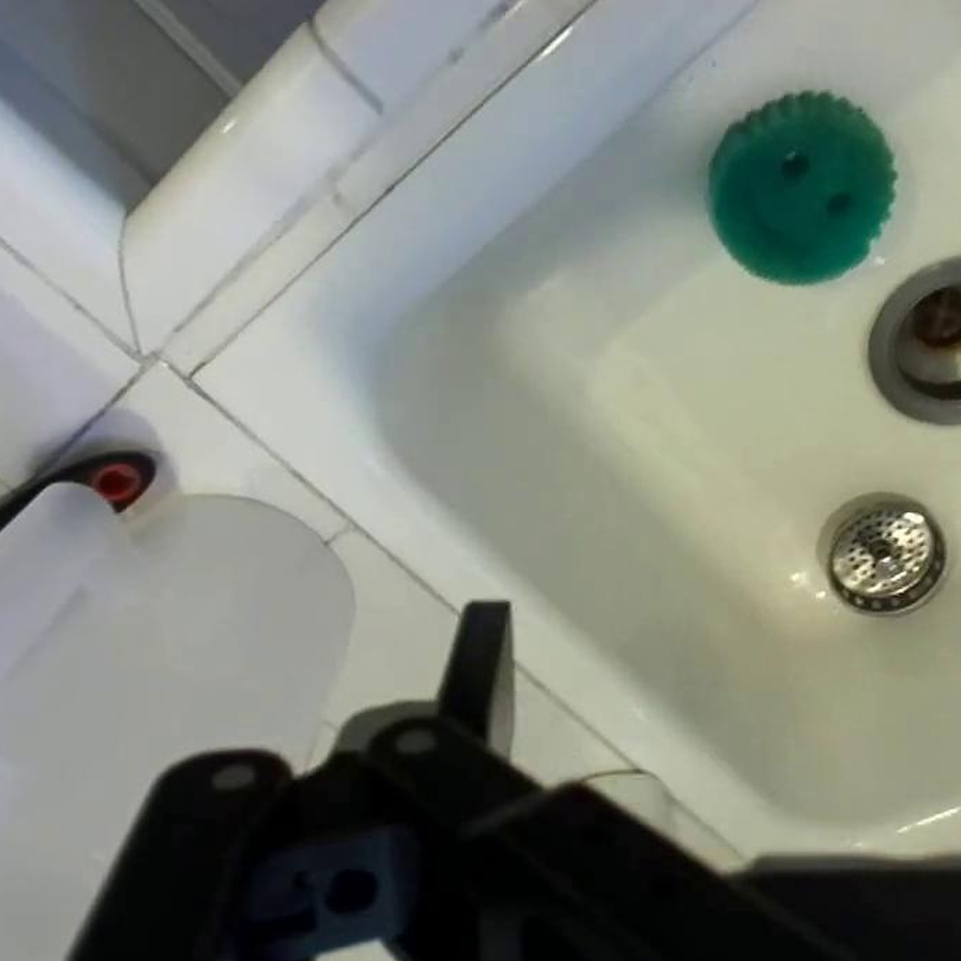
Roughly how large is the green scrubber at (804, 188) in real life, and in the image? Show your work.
Actual span: about 9.9 cm
Edges: (718, 232), (888, 146)
Apparent span = sqrt((888 - 718)^2 + (232 - 146)^2) = 191 px
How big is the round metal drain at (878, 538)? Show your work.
Actual span: about 8.6 cm
Edges: (862, 497), (906, 610)
Apparent span = sqrt((906 - 862)^2 + (610 - 497)^2) = 121 px
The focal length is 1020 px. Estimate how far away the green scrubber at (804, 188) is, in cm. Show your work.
Distance = focal length * actual span / apparent span = 1020 * 9.9 / 191 = 52.9 cm
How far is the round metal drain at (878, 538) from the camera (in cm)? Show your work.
Distance = focal length * actual span / apparent span = 1020 * 8.6 / 121 = 72.5 cm
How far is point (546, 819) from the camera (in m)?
0.09
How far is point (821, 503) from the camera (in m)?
0.71
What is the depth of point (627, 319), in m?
0.63
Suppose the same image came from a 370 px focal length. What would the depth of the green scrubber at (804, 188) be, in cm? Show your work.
Distance = focal length * actual span / apparent span = 370 * 9.9 / 191 = 19.2 cm
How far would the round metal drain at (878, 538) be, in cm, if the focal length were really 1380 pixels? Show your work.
Distance = focal length * actual span / apparent span = 1380 * 8.6 / 121 = 98.1 cm
